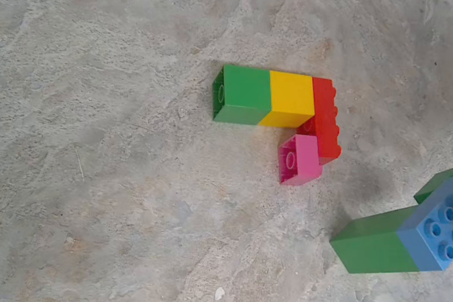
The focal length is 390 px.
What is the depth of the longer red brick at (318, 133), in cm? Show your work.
Physical size ≈ 6.6 cm
Edges: (313, 78), (321, 164)
Size in pixels = √((321 − 313)² + (164 − 78)²) = 86 px
Depth = focal length × physical size / size in pixels = 390 × 6.6 / 86 = 29.9 cm
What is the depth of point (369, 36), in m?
0.375
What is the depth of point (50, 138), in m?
0.270
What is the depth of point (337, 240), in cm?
31.2
